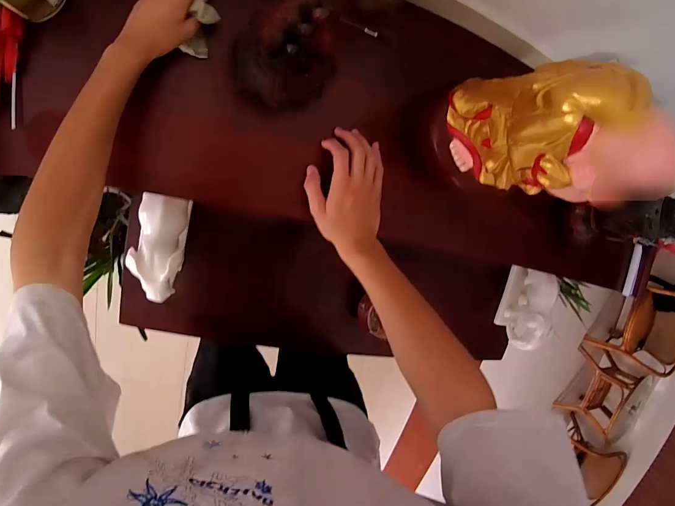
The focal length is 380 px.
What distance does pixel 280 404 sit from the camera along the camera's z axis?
604 millimetres

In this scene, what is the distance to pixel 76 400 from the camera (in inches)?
7.77

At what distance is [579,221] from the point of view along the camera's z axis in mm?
648

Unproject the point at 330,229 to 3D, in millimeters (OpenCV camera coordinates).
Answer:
(-10, -31, 507)

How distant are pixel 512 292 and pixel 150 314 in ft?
3.18

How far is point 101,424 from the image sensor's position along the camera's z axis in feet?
0.71

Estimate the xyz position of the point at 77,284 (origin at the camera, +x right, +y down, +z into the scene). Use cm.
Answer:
(-22.4, 2.8, 27.0)

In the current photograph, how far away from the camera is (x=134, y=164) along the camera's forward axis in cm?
53.5

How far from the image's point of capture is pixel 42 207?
0.26m

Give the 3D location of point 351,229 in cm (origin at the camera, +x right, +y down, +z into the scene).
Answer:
(1.9, -3.1, 50.1)

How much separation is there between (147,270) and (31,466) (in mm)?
438

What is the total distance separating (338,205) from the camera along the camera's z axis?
0.50 metres

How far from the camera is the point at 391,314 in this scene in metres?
0.45

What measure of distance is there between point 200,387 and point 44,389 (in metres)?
0.55

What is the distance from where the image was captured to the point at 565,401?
8.013ft
